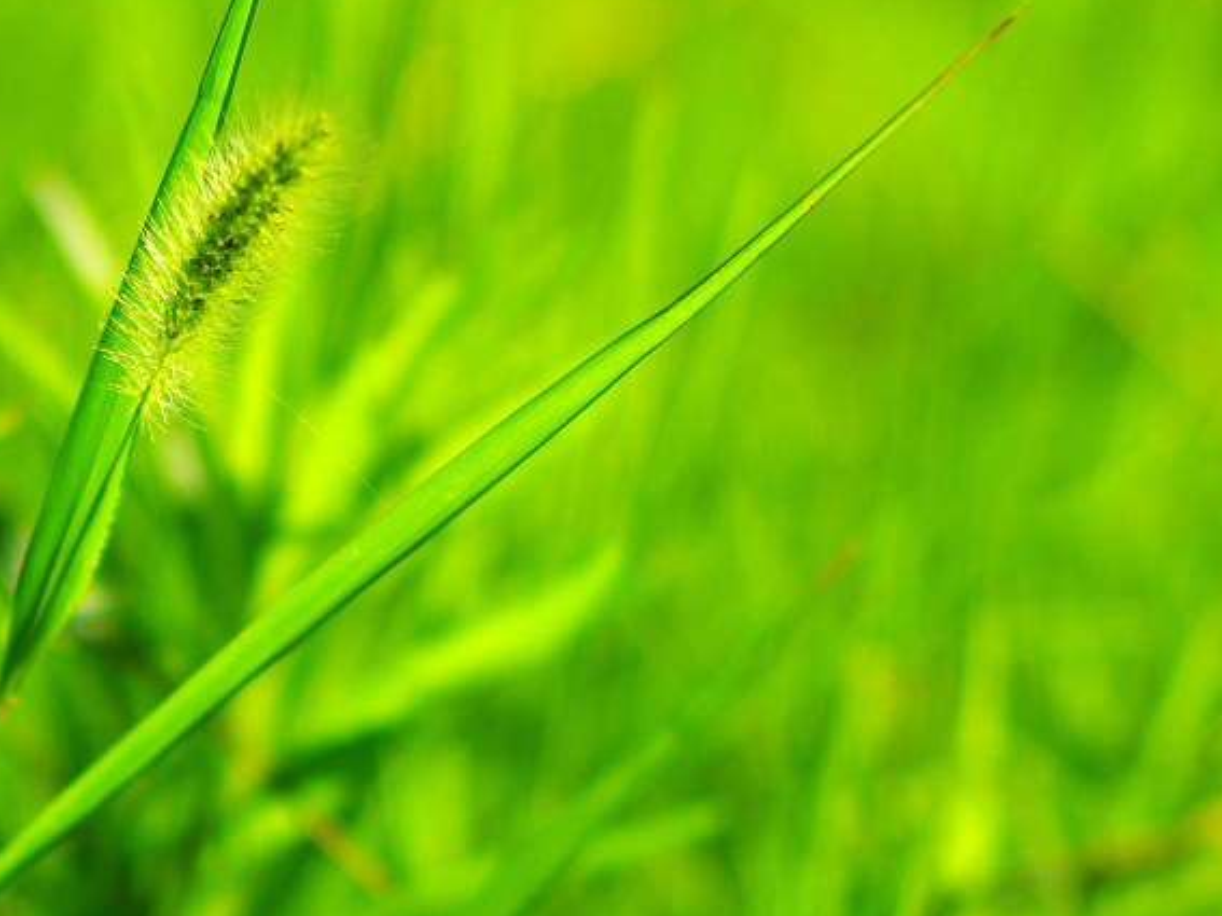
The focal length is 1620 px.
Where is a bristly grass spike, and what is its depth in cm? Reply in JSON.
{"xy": [216, 255], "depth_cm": 15.3}
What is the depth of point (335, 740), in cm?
21.7
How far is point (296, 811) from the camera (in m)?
0.219
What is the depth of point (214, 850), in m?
0.217
